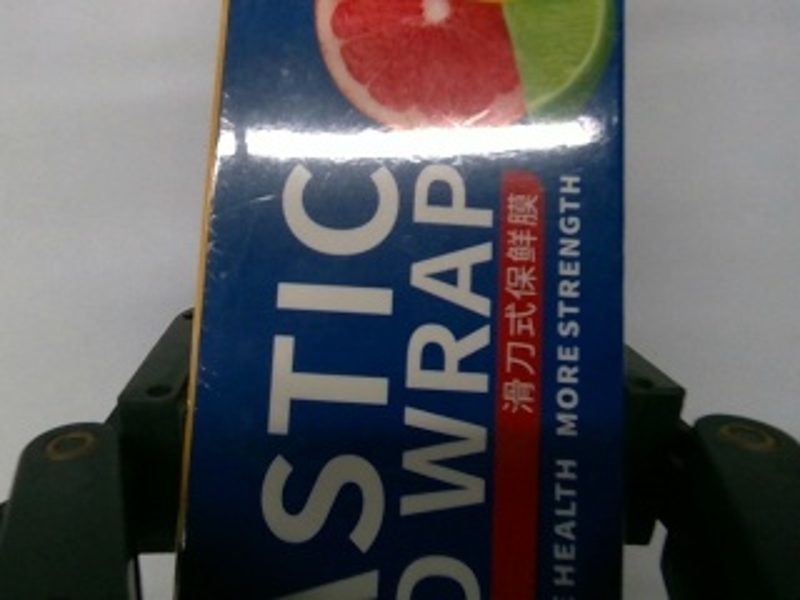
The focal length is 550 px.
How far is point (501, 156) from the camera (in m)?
0.068
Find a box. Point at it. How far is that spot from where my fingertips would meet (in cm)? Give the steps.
Where the fingertips would meet: pixel (372, 331), depth ≈ 11.2 cm
Box: pixel (408, 413), depth ≈ 6.6 cm
Forward = object depth − fingertip depth = 6.6 − 11.2 = -4.6 cm
Right of the fingertips ≈ 0.1 cm
Down from the fingertips ≈ 0.7 cm
Total distance = √(forward² + right² + down²) = √((-4.6)² + 0.1² + 0.7²) = 4.7 cm
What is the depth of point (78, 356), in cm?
12.4
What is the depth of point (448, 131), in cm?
6.9
